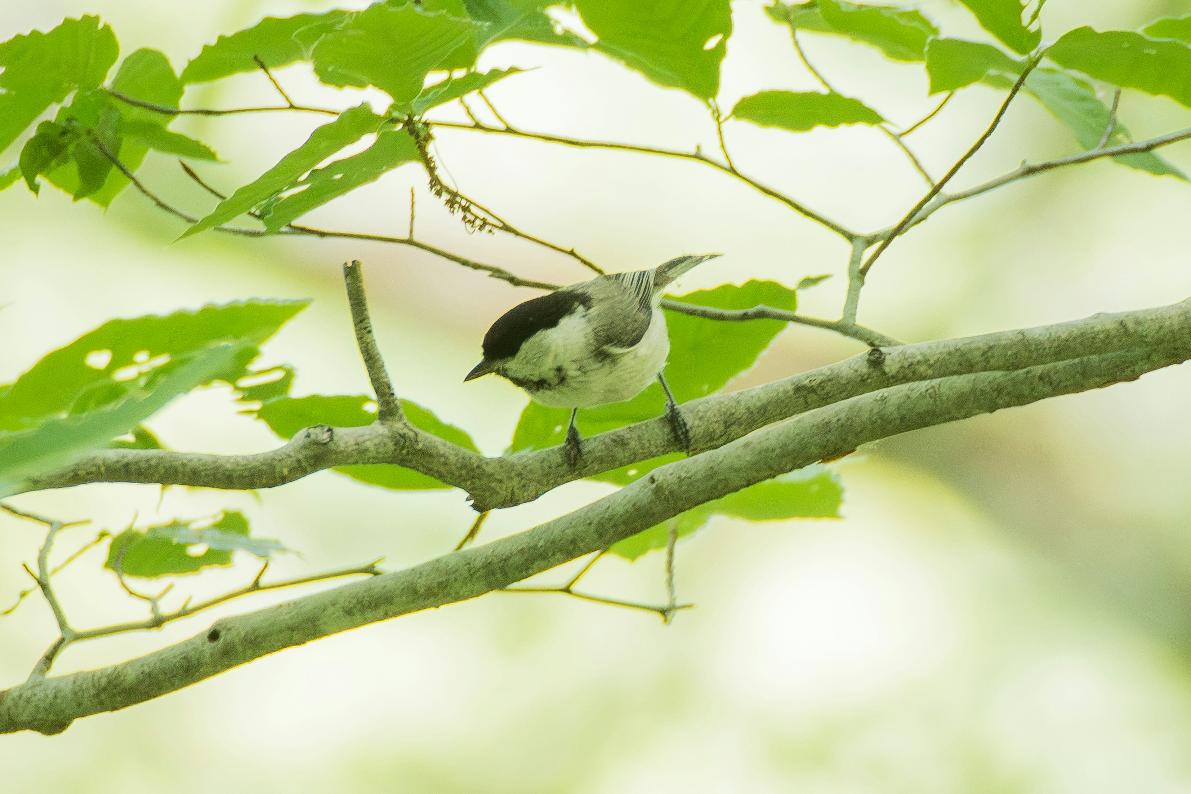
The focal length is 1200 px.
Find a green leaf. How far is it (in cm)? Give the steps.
Location: (684, 371)
Opposite edges: (510, 450), (793, 290)
Size in pixels = sqrt((793 - 510)**2 + (450 - 290)**2) = 325 px
Real size ~ 11.0 cm
Distance = focal length * real size / size in pixels = 1200 * 11.0 / 325 = 40.6 cm
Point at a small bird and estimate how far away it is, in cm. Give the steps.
Location: (590, 344)
Opposite edges: (463, 380), (721, 254)
Size in pixels = sqrt((721 - 463)**2 + (380 - 254)**2) = 287 px
Real size ~ 11.0 cm
Distance = focal length * real size / size in pixels = 1200 * 11.0 / 287 = 46.0 cm
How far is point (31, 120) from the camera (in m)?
0.357
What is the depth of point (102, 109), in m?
0.358
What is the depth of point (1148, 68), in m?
0.332
